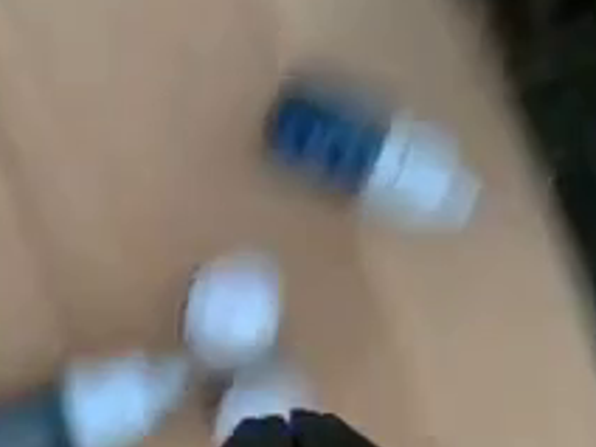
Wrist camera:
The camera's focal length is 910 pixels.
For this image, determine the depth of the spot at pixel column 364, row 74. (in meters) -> 0.209 m
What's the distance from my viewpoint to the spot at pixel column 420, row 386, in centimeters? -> 21.1 cm
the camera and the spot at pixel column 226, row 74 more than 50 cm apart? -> Nope
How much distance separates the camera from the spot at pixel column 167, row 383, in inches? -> 7.3 in
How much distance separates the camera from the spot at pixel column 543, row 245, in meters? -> 0.218 m
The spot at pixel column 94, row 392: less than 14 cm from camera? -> Nope
